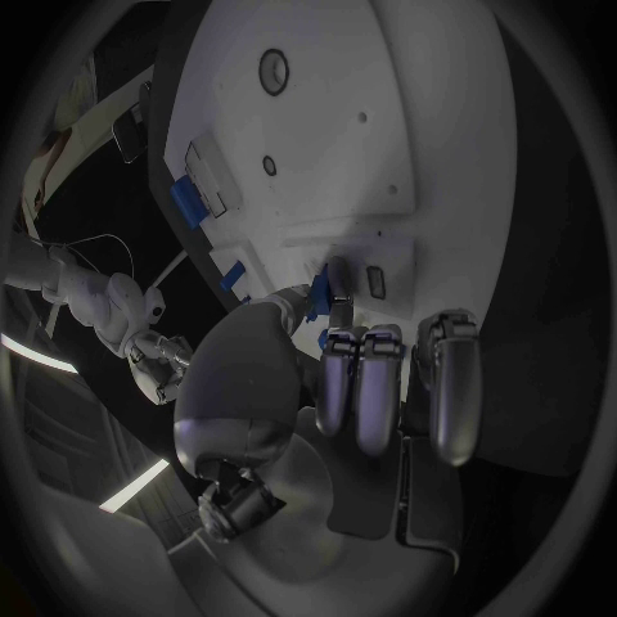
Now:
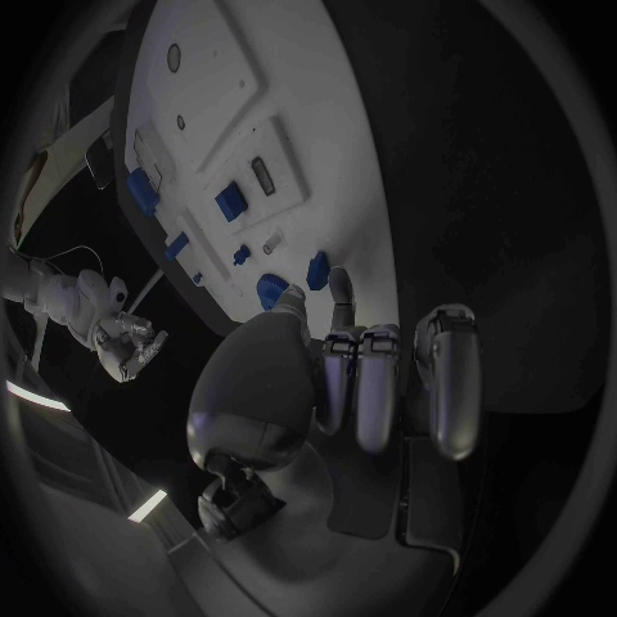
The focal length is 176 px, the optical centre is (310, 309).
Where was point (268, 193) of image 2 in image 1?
[374, 296]
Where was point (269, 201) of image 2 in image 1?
[372, 301]
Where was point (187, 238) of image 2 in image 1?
[243, 268]
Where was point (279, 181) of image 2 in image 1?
[393, 297]
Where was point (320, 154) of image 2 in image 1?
[439, 293]
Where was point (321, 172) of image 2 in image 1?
[433, 304]
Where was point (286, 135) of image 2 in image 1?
[414, 261]
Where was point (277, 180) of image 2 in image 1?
[390, 294]
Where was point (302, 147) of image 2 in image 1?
[426, 278]
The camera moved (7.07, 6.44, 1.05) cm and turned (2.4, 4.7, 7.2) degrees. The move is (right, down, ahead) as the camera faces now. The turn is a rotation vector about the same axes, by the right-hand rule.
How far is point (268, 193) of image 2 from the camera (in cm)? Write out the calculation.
Same point in image 1: (374, 296)
Lens distortion: too large to triangulate
Depth ≈ 12.4 cm
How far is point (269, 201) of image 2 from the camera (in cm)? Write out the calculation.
Same point in image 1: (372, 301)
Lens distortion: too large to triangulate
Depth ≈ 12.8 cm
